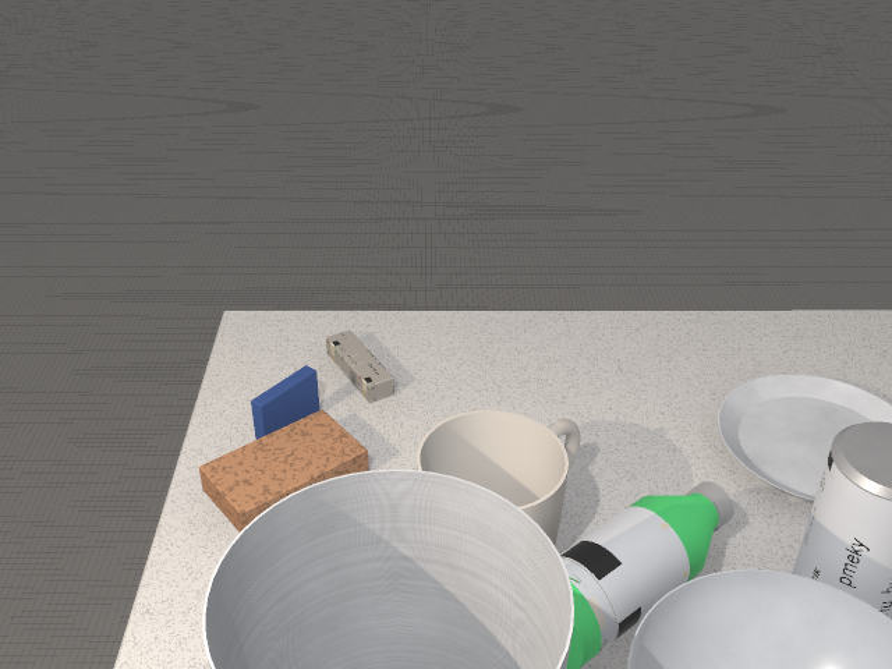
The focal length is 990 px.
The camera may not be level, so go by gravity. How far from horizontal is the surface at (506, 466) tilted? 87°
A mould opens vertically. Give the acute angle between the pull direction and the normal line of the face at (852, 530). 90°
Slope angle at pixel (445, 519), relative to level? 89°
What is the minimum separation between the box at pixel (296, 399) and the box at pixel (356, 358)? 39 millimetres
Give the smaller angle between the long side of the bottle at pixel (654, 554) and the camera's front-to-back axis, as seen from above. 49°
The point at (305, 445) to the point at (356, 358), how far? 114 millimetres
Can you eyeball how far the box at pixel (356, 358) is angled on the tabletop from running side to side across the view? 59°
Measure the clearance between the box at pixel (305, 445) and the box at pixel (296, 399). 7 millimetres
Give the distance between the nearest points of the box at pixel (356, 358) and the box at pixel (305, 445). 47 millimetres
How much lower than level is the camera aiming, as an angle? 35°
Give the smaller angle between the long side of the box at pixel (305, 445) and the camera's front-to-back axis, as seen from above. 51°
